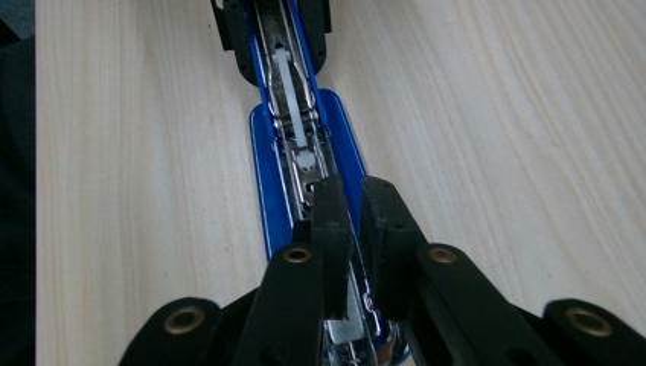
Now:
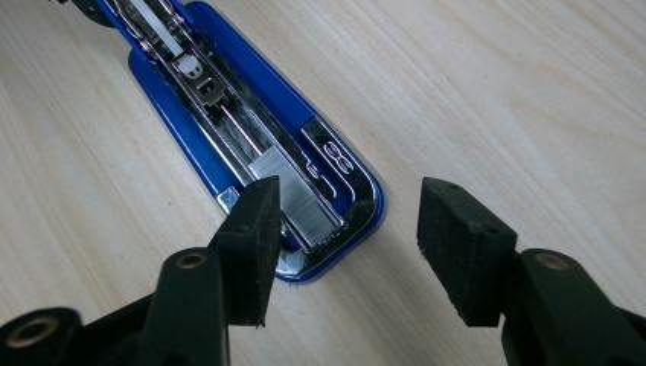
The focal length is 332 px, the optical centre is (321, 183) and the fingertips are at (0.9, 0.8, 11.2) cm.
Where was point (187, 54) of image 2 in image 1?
[308, 149]
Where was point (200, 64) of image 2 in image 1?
[315, 164]
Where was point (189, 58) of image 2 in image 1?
[309, 155]
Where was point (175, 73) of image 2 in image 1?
[291, 160]
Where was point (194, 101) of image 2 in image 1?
[294, 188]
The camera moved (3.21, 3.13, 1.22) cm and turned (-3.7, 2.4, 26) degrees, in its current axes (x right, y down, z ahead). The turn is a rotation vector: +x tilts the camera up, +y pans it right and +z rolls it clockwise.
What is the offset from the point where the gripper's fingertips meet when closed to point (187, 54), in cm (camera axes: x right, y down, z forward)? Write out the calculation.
In image 1: (308, 149)
Lens distortion: small
Corrected for the turn = (308, 149) rotated by (3.7, -2.4, -26) degrees = (276, 140)
Parallax in x = 276 - 187 = 89 px
Pixels from centre = 276 - 321 = -45 px
Depth = (focal length * move right - pixels from centre * move ahead) / parallax = (332 * 3.21 - (-45) * 1.22) / 89 = (1065.72 - (-54.9)) / 89 = 1120.62 / 89 = 12.6 cm
Right of the camera = (x - centre x) * depth / focal length = (187 - 321) * 12.6 / 332 = -5.1 cm
Down from the camera = (y - centre y) * depth / focal length = (54 - 183) * 12.6 / 332 = -4.9 cm
Offset = (right, down, depth) - fingertips = (-5.1, -4.9, 12.6) - (0.9, 0.8, 11.2) = (-6.0, -5.7, 1.4) cm
Between the fingers? no
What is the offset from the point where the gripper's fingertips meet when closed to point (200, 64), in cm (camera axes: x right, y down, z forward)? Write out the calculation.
In image 1: (315, 164)
Lens distortion: small
Corrected for the turn = (315, 164) rotated by (3.7, -2.4, -26) degrees = (289, 151)
Parallax in x = 289 - 200 = 89 px
Pixels from centre = 289 - 321 = -32 px
Depth = (focal length * move right - pixels from centre * move ahead) / parallax = (332 * 3.21 - (-32) * 1.22) / 89 = (1065.72 - (-39.04)) / 89 = 1104.76 / 89 = 12.4 cm
Right of the camera = (x - centre x) * depth / focal length = (200 - 321) * 12.4 / 332 = -4.5 cm
Down from the camera = (y - centre y) * depth / focal length = (64 - 183) * 12.4 / 332 = -4.4 cm
Offset = (right, down, depth) - fingertips = (-4.5, -4.4, 12.4) - (0.9, 0.8, 11.2) = (-5.4, -5.2, 1.2) cm
Between the fingers? no
